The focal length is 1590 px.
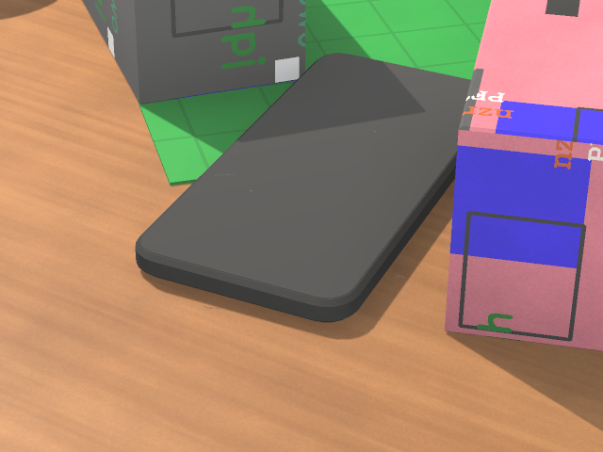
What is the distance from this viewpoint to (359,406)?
1.390ft

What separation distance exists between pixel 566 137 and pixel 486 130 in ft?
0.07

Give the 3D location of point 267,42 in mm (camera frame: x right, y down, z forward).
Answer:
(-12, -65, 566)

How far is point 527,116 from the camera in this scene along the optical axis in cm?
42.0

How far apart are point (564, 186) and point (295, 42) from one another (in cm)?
17.6

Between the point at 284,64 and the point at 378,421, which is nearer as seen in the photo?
the point at 378,421

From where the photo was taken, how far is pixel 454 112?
542mm

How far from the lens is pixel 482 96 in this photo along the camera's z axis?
0.43 meters

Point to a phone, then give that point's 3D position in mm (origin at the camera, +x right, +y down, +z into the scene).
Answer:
(316, 190), at (5, -11, 498)

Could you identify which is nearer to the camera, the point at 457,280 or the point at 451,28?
the point at 457,280

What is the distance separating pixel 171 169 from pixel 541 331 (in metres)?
0.14

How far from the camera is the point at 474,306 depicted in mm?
444

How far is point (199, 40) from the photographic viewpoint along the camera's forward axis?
55.6 centimetres

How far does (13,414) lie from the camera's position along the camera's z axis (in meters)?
0.42

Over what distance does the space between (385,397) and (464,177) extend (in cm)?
6.3

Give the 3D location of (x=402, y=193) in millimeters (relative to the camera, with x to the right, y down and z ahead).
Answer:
(32, -10, 497)

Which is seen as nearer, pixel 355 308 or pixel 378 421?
pixel 378 421

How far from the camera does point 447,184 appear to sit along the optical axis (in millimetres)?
511
